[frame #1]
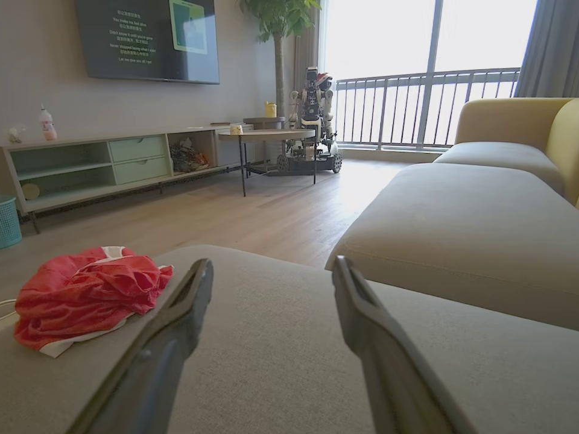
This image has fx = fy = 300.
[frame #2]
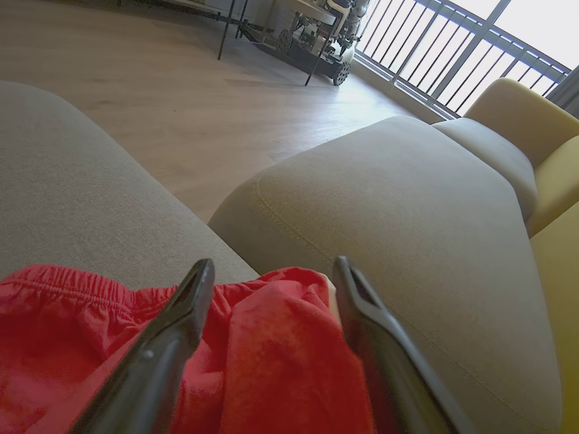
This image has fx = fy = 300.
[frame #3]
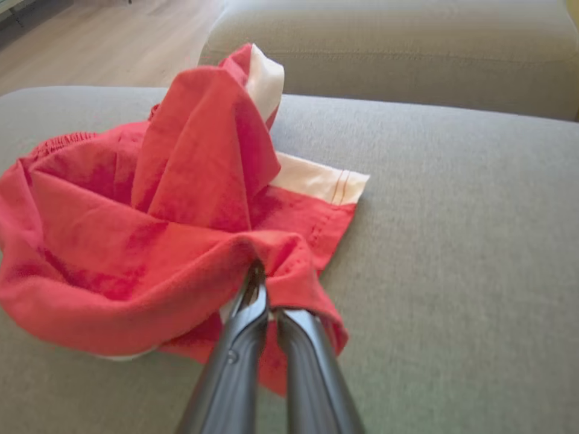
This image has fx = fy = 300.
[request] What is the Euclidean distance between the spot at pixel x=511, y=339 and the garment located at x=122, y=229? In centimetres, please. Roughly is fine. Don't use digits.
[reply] Twenty centimetres
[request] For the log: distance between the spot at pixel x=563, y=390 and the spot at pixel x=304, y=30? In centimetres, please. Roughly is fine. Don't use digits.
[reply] Forty-seven centimetres
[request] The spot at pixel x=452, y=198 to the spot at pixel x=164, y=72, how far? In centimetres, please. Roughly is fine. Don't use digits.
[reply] One hundred fourteen centimetres
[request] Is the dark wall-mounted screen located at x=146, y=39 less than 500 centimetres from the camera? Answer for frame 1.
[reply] Yes
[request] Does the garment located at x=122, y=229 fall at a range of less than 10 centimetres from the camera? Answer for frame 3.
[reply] No
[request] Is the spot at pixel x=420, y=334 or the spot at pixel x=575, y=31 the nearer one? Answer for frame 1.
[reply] The spot at pixel x=420, y=334
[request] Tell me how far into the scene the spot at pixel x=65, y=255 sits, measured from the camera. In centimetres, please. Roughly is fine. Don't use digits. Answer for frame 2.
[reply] Twenty-one centimetres
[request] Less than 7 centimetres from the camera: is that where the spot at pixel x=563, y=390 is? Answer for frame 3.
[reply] No
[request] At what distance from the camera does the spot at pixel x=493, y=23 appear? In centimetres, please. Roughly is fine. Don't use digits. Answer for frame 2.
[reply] Two hundred forty-six centimetres
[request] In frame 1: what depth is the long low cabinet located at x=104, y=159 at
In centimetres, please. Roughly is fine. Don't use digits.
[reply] One hundred eighty centimetres
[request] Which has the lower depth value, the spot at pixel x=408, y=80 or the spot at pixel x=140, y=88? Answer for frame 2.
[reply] The spot at pixel x=140, y=88
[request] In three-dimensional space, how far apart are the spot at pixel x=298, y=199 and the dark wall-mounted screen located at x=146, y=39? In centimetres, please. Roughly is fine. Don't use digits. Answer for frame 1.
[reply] One hundred forty-nine centimetres
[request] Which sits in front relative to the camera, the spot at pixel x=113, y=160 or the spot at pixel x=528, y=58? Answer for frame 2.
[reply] The spot at pixel x=113, y=160
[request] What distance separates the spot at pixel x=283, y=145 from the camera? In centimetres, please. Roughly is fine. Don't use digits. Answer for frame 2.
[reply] One hundred twenty-nine centimetres
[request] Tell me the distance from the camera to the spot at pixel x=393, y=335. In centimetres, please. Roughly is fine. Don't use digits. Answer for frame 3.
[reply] Fifteen centimetres
